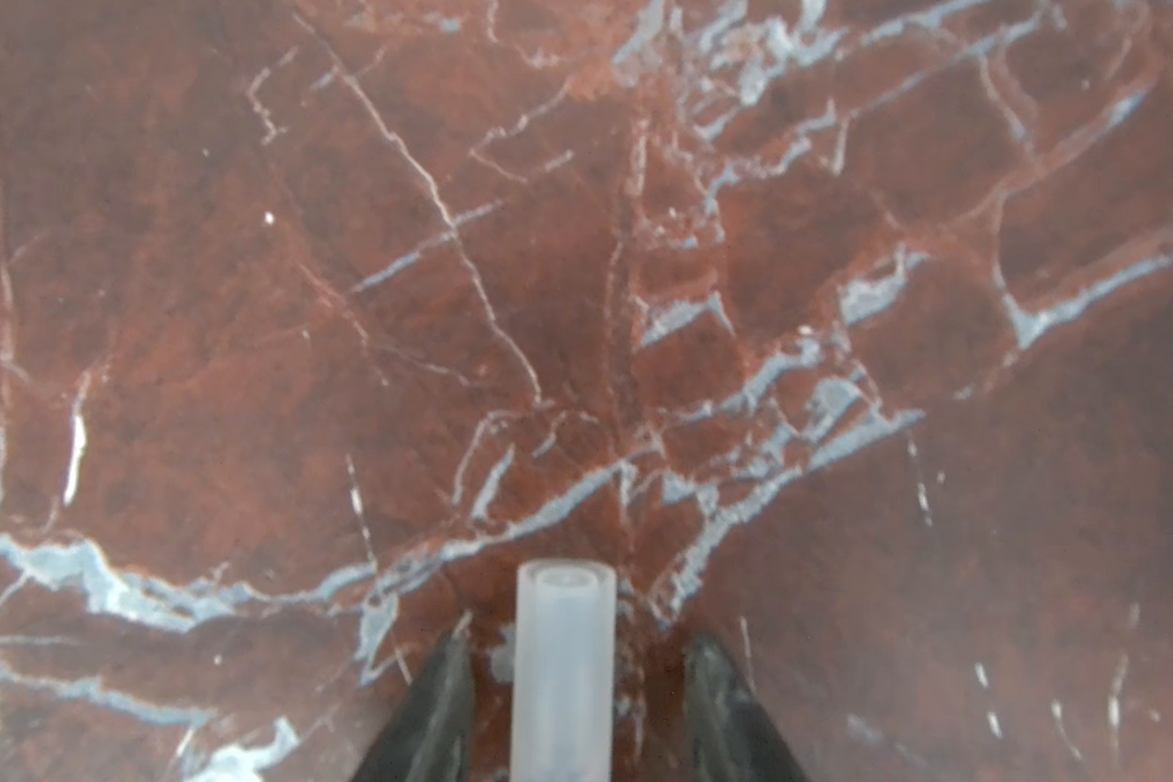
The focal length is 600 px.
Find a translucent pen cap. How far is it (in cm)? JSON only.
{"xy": [567, 590], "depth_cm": 8.8}
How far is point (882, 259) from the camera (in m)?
0.11
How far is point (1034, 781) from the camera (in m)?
0.10
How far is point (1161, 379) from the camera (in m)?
0.11
